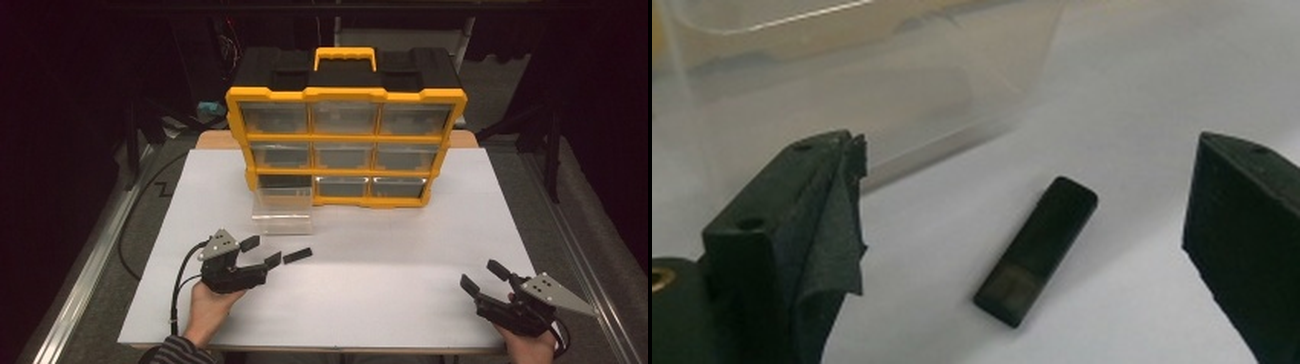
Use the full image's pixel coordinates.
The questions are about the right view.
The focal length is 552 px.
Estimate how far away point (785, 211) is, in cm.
7.8
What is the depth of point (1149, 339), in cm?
17.3
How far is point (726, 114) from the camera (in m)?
0.120
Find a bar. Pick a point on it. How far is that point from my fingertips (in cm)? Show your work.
Where the fingertips would meet: at (1020, 183), depth ~ 10.8 cm
Bar: at (1037, 249), depth ~ 17.9 cm
Ahead = object depth - fingertip depth = 17.9 - 10.8 = 7.1 cm
Right of the fingertips ~ 0.9 cm
Down from the fingertips ~ 1.8 cm
Straight-line distance = sqrt(ahead**2 + right**2 + down**2) = sqrt(7.1**2 + 0.9**2 + 1.8**2) = 7.4 cm
